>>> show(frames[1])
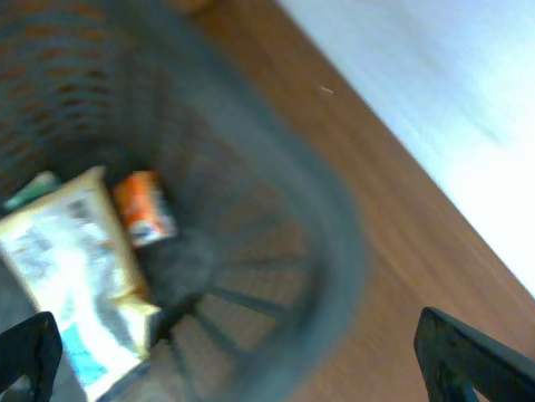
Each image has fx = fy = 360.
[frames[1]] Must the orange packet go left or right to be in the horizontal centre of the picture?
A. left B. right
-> B
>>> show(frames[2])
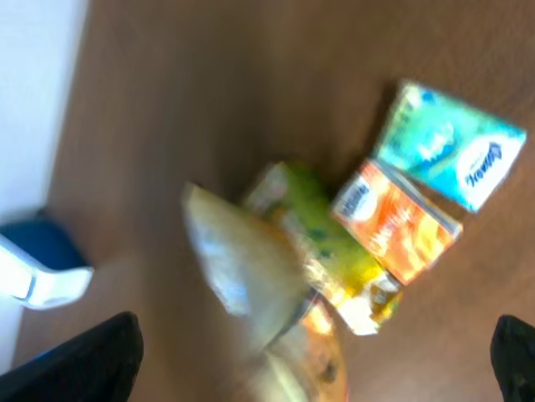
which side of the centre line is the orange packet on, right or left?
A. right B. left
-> A
